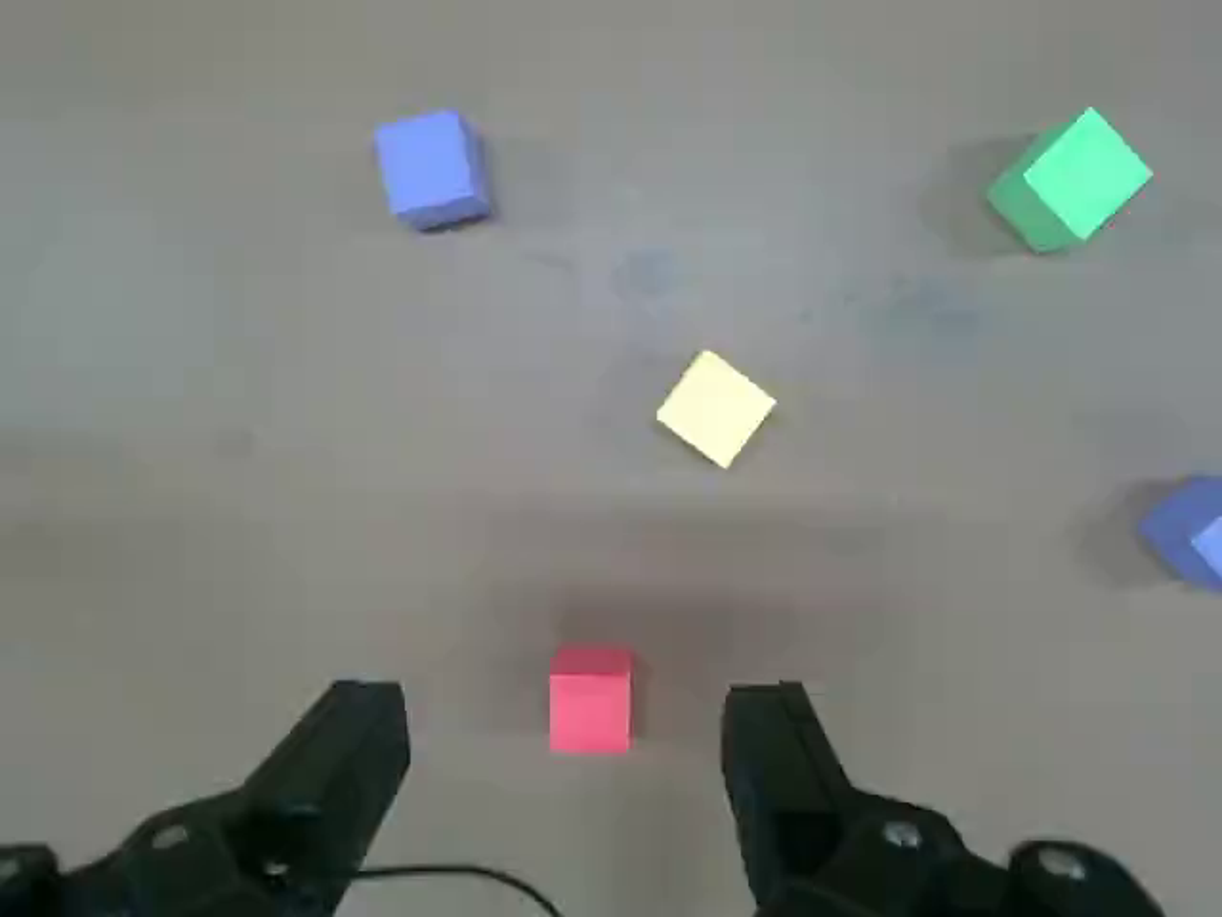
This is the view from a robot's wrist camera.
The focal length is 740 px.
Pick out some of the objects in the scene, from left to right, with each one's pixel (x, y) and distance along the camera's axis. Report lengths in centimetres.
blue cube: [434, 176], 50.3 cm
red cube: [590, 692], 54.4 cm
yellow cube: [715, 409], 51.5 cm
green cube: [1077, 172], 47.8 cm

